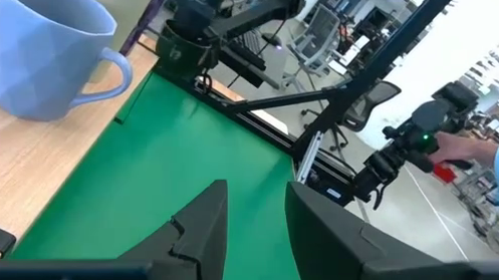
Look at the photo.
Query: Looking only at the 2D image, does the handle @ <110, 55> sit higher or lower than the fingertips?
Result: Higher.
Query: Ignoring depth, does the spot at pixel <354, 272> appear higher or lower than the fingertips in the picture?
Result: Lower.
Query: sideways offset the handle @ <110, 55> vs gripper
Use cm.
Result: Left 11.1 cm.
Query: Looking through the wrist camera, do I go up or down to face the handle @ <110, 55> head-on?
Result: Up.
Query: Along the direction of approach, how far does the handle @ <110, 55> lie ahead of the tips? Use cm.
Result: Around 18.6 cm.
